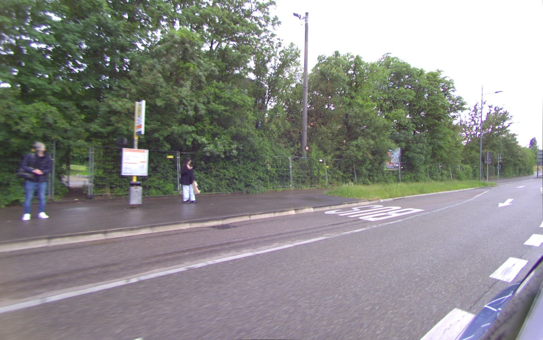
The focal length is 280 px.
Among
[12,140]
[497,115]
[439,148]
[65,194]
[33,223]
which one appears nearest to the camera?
[33,223]

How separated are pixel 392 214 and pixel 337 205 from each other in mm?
2383

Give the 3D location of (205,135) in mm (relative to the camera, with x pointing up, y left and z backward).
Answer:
(1410, 2949, -13247)

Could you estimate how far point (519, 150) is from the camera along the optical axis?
167 feet

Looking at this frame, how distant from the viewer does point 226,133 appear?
13699 mm

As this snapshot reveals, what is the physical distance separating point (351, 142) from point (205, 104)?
12784mm

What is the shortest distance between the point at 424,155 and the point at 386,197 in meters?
15.7

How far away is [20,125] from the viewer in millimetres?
8633

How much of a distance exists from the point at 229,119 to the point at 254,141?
65.6 inches

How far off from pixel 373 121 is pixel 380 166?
144 inches

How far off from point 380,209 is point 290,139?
33.2 ft

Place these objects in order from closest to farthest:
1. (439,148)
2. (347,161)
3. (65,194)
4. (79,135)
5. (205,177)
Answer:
(79,135), (65,194), (205,177), (347,161), (439,148)

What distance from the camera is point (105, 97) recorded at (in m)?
10.3

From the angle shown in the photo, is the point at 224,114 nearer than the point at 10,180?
No

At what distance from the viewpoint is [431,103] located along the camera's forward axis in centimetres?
2897

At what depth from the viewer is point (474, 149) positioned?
45.6 metres

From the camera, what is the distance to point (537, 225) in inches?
306

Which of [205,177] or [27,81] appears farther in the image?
[205,177]

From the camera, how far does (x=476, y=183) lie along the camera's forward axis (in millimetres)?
25041

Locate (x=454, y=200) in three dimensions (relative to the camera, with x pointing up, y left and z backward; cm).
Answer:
(-167, -965, -1450)

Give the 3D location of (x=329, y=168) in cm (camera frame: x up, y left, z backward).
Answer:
(-13, -426, -1959)

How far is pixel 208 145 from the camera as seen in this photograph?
1313 centimetres

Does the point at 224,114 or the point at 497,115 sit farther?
the point at 497,115
